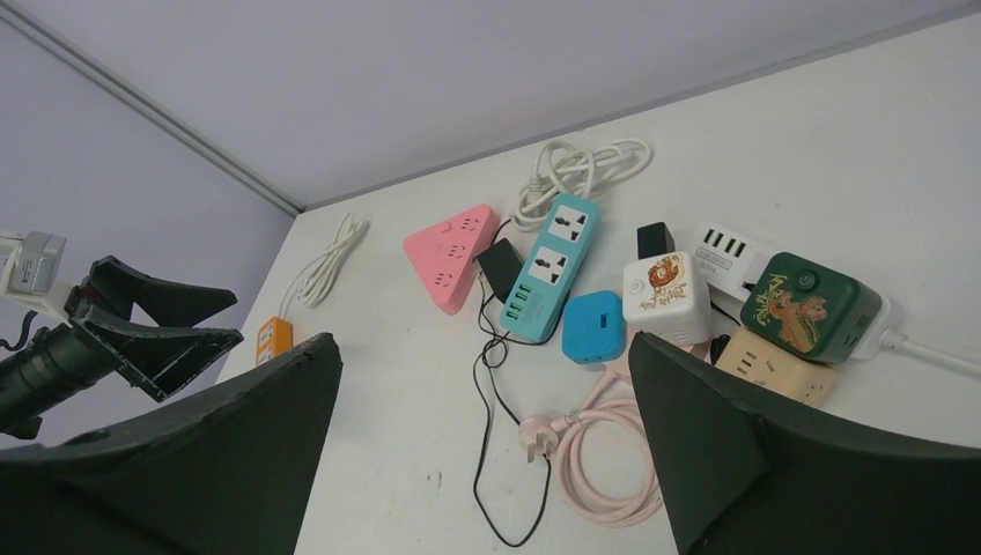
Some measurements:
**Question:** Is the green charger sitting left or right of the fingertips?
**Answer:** right

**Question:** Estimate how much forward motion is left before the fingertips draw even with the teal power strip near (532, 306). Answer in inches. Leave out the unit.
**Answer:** 8.9

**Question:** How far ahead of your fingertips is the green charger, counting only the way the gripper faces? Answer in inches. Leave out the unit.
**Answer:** 4.1

